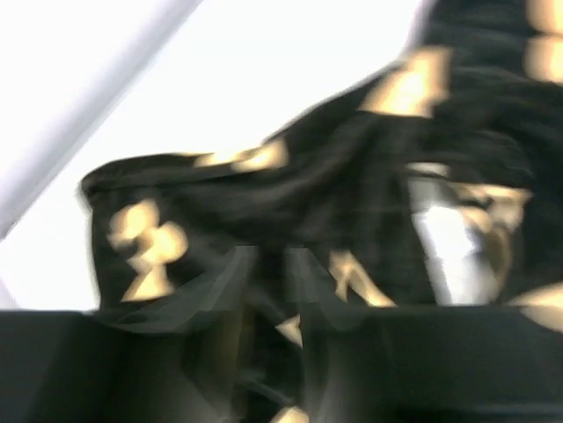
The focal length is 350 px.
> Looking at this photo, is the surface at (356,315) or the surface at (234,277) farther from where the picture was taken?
the surface at (234,277)
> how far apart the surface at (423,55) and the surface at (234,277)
0.327m
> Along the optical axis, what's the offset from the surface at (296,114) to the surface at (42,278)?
0.147m
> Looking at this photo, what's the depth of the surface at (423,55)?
0.339m
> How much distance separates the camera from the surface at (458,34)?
0.330m
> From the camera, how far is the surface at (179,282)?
0.362m
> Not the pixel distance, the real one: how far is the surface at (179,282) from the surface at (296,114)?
0.220m
